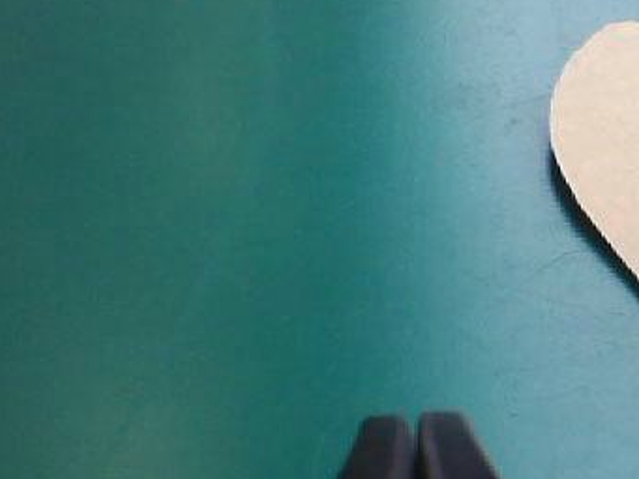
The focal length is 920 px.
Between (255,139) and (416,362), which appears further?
(255,139)

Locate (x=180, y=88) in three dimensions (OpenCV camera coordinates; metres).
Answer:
(-0.067, -0.073, 0.460)

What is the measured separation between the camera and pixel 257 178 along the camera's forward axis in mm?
402

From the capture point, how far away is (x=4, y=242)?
1.292 ft

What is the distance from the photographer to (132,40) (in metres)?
0.498

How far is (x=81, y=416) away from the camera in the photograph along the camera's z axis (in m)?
0.322

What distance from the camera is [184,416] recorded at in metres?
0.316

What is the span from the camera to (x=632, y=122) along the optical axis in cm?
40.0

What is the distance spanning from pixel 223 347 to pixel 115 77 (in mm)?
194

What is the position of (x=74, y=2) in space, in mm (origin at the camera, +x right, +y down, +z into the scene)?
(-135, -132, 534)

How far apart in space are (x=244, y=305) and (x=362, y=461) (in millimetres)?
250

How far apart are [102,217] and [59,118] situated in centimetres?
8.1

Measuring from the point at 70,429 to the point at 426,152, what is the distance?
0.604 feet

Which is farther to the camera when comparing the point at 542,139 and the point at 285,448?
the point at 542,139

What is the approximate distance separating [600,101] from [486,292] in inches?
5.09

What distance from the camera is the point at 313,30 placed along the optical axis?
0.486 metres

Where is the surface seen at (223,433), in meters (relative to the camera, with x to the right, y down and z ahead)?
(-0.031, 0.064, 0.309)

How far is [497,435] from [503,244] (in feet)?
0.290

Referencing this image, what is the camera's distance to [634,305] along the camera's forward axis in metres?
0.325

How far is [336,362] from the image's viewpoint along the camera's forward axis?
1.062 ft

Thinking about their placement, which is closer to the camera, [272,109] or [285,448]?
[285,448]
